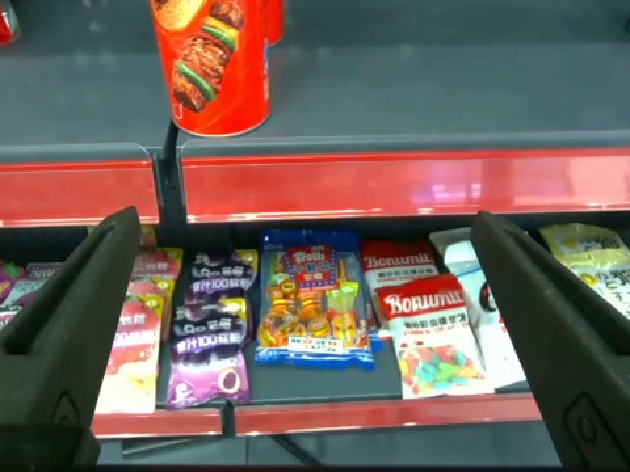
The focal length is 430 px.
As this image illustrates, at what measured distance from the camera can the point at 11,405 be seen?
0.205 feet

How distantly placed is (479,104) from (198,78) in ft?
0.605

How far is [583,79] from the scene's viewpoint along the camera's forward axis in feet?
1.099

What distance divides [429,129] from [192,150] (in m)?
0.144

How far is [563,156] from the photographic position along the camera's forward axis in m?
0.265

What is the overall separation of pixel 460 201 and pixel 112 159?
0.673 ft

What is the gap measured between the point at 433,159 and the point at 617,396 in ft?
0.626

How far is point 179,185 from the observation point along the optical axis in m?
0.253

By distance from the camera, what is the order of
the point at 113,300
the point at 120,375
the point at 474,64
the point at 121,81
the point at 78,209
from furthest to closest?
1. the point at 120,375
2. the point at 474,64
3. the point at 121,81
4. the point at 78,209
5. the point at 113,300

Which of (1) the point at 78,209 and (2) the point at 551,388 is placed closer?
(2) the point at 551,388

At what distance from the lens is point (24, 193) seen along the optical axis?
0.236 m

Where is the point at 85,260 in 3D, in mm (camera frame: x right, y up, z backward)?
(-54, -6, -96)

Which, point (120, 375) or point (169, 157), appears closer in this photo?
point (169, 157)

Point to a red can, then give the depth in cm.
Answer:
(218, 66), 22.3 cm

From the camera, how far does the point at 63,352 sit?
0.246 ft

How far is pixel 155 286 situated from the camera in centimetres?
61.4

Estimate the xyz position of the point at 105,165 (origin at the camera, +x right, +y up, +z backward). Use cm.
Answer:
(-12.0, 4.0, -23.6)

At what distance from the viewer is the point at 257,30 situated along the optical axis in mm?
223
